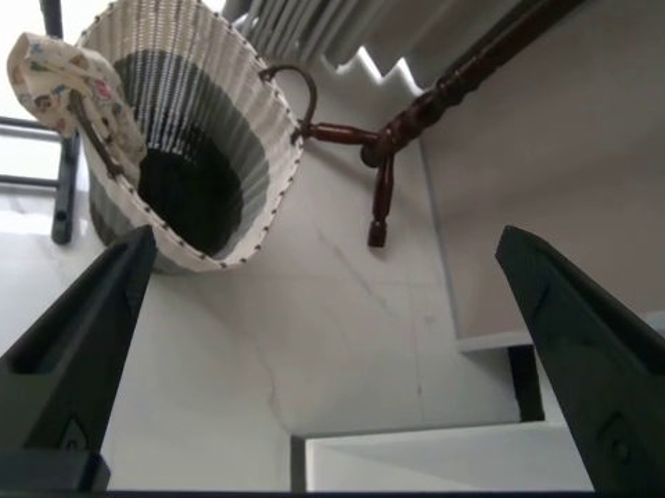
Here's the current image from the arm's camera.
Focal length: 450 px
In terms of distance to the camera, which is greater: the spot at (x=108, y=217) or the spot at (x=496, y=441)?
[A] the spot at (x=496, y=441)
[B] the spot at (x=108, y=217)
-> A
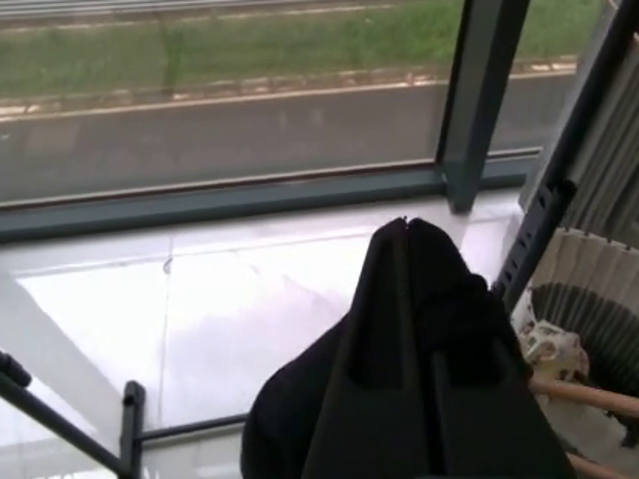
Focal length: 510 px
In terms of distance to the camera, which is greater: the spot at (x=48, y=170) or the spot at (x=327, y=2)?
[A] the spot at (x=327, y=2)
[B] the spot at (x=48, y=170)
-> B
